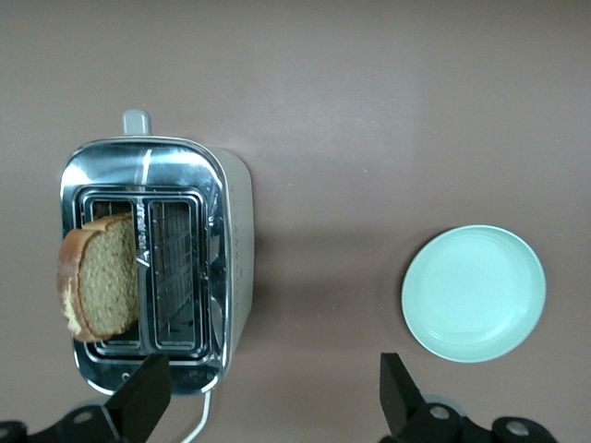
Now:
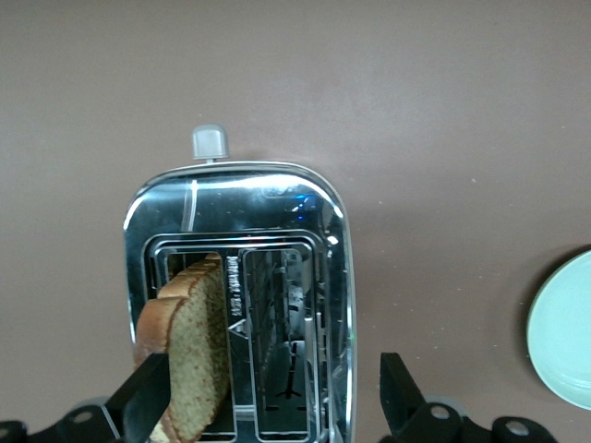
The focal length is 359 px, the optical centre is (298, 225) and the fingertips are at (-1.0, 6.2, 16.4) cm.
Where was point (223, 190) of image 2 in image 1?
[135, 155]
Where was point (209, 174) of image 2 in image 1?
[125, 143]
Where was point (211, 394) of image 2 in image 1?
[124, 311]
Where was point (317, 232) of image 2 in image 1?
[201, 189]
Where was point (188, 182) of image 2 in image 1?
[110, 147]
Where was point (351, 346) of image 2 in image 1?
[228, 278]
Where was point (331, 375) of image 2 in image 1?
[210, 297]
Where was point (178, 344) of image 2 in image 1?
[93, 261]
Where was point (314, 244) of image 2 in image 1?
[201, 198]
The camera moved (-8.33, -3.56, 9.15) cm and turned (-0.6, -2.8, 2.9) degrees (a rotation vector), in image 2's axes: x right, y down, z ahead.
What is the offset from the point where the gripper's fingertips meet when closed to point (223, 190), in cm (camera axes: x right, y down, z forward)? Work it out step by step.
In image 1: (135, 155)
Lens distortion: small
Without the rotation = (135, 155) rotated by (0.6, 2.8, -2.9) degrees = (152, 160)
Shift in x = 152 - 223 = -71 px
Pixels from centre = 152 - 298 = -146 px
Depth = (focal length * move right - pixels from centre * move ahead) / shift = (359 * (-8.33) - (-146) * 9.15) / (-71) = (-2990.47 - (-1335.9)) / (-71) = -1654.57 / (-71) = 23.3 cm
Right of the camera = (x - centre x) * depth / focal length = (223 - 298) * 23.3 / 359 = -4.9 cm
Down from the camera = (y - centre y) * depth / focal length = (190 - 225) * 23.3 / 359 = -2.3 cm
From the fingertips = (right, down, depth) - fingertips = (-4.9, -2.3, 23.3) - (-1.0, 6.2, 16.4) = (-3.9, -8.5, 6.9) cm
Would closing now pinch that exact spot? no
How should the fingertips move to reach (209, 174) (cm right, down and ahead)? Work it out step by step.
In image 1: (125, 143)
Lens distortion: small
Without the rotation = (125, 143) rotated by (0.6, 2.8, -2.9) degrees = (142, 149)
Shift in x = 142 - 209 = -67 px
Pixels from centre = 142 - 298 = -156 px
Depth = (focal length * move right - pixels from centre * move ahead) / shift = (359 * (-8.33) - (-156) * 9.15) / (-67) = (-2990.47 - (-1427.4)) / (-67) = -1563.07 / (-67) = 23.3 cm
Right of the camera = (x - centre x) * depth / focal length = (209 - 298) * 23.3 / 359 = -5.8 cm
Down from the camera = (y - centre y) * depth / focal length = (174 - 225) * 23.3 / 359 = -3.3 cm
From the fingertips = (right, down, depth) - fingertips = (-5.8, -3.3, 23.3) - (-1.0, 6.2, 16.4) = (-4.8, -9.5, 6.9) cm
Would closing now pinch that exact spot? no
